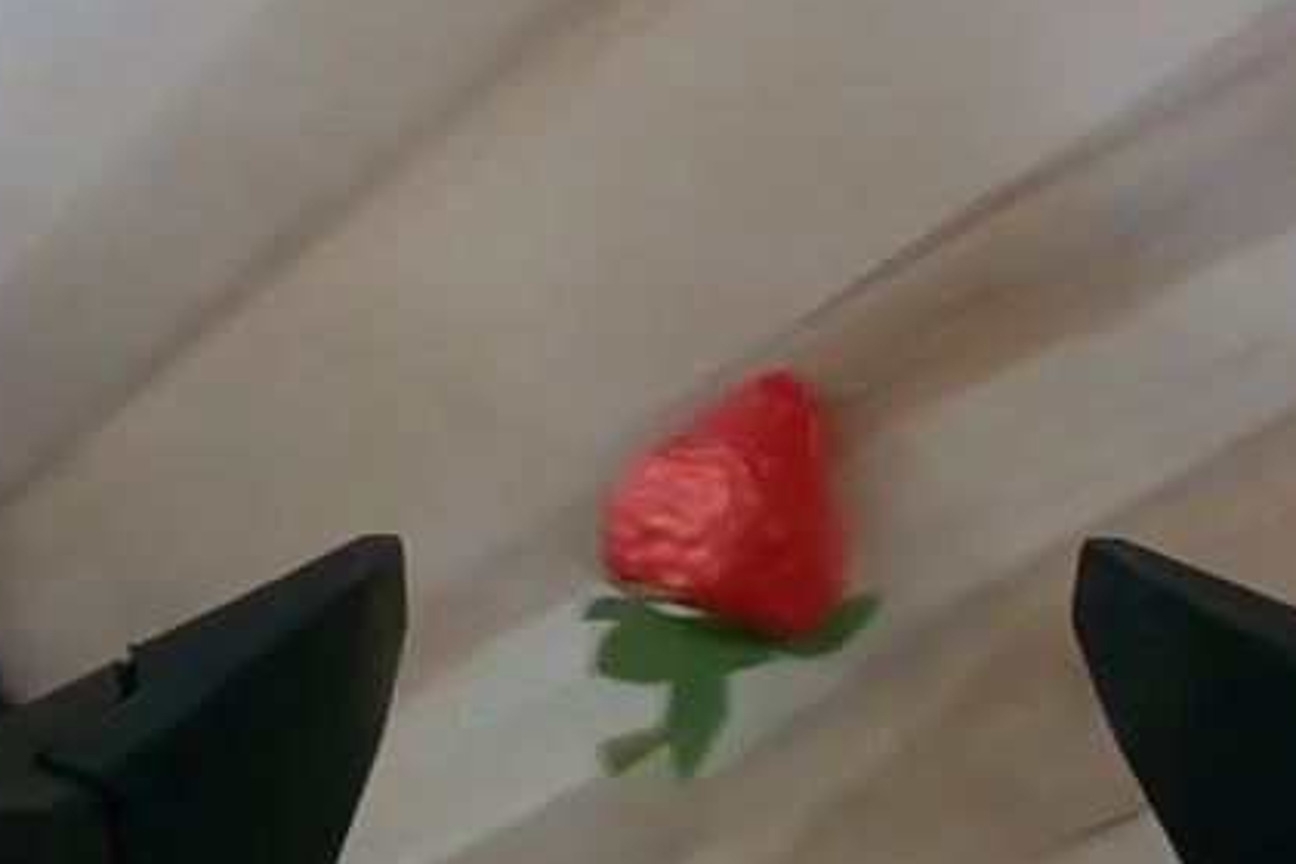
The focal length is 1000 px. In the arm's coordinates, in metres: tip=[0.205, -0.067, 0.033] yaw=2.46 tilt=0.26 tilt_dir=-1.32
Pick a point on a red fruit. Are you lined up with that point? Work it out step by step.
Red fruit: pixel (723, 532)
Going straight down, the gripper lands at: (765, 524)
Error right in the image ≈ -0.005 m
Error up in the image ≈ -0.002 m
Image right, in the arm's axes = (cos(yaw), sin(yaw)) = (cos(2.46), sin(2.46)) = (-0.777, 0.630)
Image up, in the arm's axes = (-sin(yaw), cos(yaw)) = (-0.630, -0.777)
Move = error right × image right + error up × image up = -0.005 × (-0.777, 0.630) + (-0.002) × (-0.630, -0.777) = (0.005, -0.002) m
Goal = tip + move = (0.205, -0.067) + (0.005, -0.002) = (0.210, -0.069) m
Length of the move = √(0.005² + (-0.002)²) = 0.005 m
Lined up (within 0.02 m)? 0.005 < 0.02, so yes
